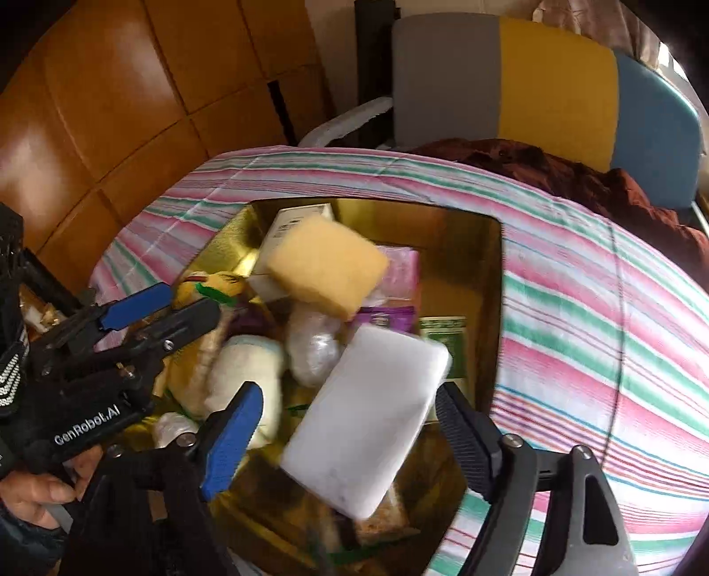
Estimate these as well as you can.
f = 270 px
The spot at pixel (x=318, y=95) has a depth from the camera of 103.2 cm.
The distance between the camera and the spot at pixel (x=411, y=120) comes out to 76.1 cm.
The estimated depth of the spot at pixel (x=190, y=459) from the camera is 6.2 cm.
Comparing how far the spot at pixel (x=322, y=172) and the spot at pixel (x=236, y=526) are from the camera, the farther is the spot at pixel (x=322, y=172).
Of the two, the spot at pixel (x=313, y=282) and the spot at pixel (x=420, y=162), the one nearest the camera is the spot at pixel (x=313, y=282).
